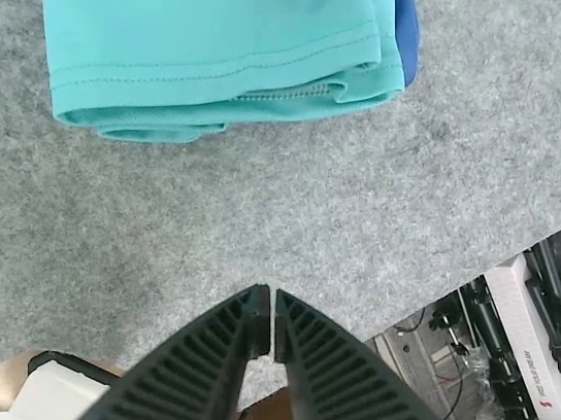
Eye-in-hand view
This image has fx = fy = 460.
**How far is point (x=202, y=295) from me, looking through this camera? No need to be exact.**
27 centimeters

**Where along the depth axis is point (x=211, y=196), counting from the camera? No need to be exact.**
27 centimeters

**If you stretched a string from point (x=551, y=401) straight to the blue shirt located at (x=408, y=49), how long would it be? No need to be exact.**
117 centimeters

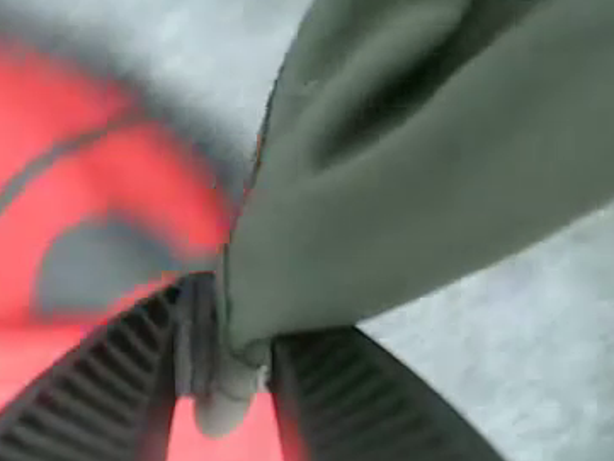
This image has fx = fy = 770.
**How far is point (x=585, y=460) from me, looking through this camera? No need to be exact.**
24 centimeters

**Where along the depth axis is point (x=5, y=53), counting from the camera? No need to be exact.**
19 centimeters

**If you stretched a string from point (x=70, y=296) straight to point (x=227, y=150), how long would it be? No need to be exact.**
6 centimeters

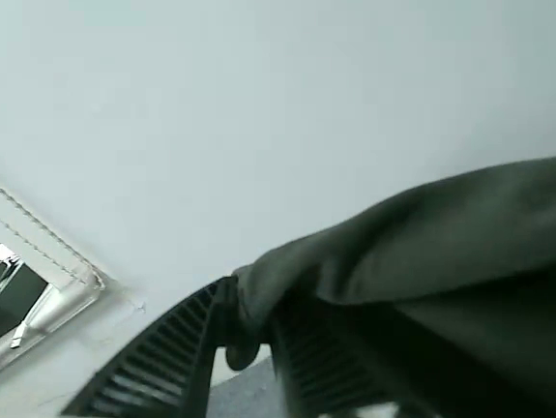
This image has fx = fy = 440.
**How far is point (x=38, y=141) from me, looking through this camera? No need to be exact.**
51 centimeters

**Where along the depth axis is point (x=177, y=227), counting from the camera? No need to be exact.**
57 centimeters

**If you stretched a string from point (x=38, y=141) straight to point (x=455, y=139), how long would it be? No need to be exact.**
50 centimeters

